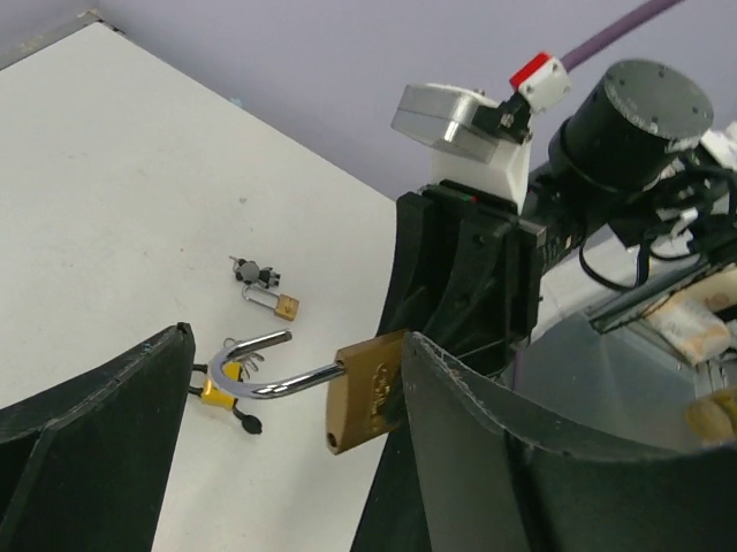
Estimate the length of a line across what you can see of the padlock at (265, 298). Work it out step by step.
True size ≈ 7.2 cm
Edge pixels: (244, 290), (296, 311)
Size in pixels = √((296 − 244)² + (311 − 290)²) = 56 px
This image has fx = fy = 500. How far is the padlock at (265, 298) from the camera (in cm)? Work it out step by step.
Depth = focal length × true size / size in pixels = 500 × 7.2 / 56 = 64.3 cm
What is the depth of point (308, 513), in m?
0.52
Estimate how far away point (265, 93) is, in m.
0.85
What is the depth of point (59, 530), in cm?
7.5
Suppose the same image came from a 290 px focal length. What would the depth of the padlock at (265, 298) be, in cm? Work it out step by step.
Depth = focal length × true size / size in pixels = 290 × 7.2 / 56 = 37.3 cm
